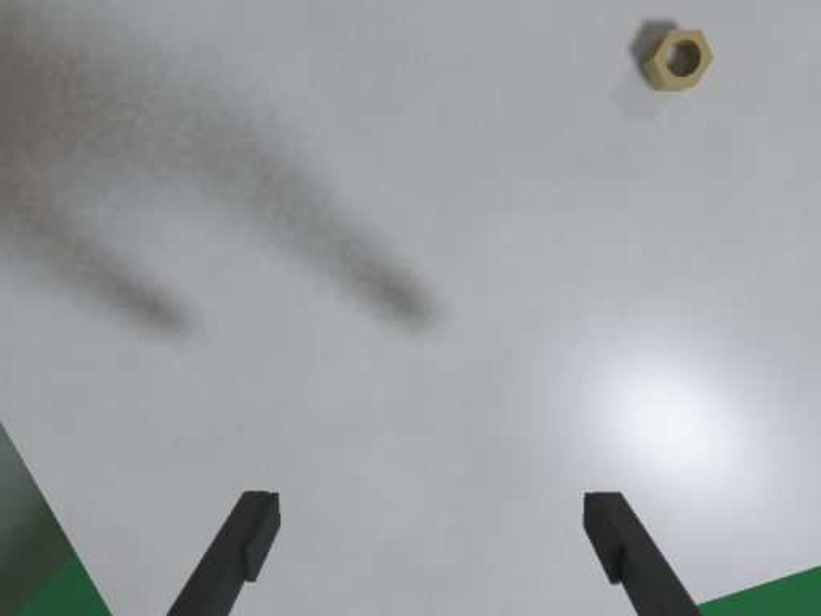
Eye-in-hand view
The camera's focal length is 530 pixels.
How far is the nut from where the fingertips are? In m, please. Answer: approx. 0.157 m
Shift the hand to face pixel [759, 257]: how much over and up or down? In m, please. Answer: 0.114 m right and 0.055 m up
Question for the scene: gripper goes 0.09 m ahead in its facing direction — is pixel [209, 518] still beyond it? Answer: no
